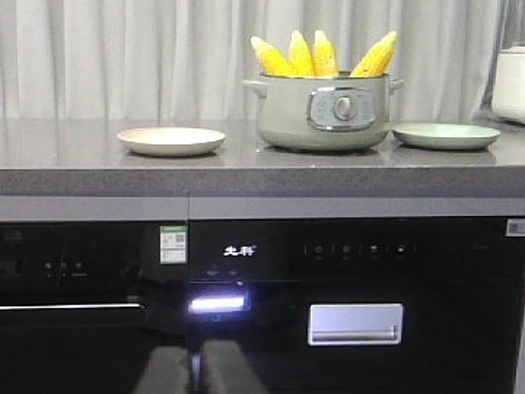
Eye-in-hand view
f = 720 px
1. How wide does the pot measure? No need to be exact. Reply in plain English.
roughly 12 cm
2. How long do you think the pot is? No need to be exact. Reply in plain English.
Looks like 22 cm.
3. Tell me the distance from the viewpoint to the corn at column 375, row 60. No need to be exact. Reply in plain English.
It's roughly 132 cm from the lens.
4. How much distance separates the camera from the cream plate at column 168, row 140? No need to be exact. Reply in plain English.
Somewhere near 134 cm.
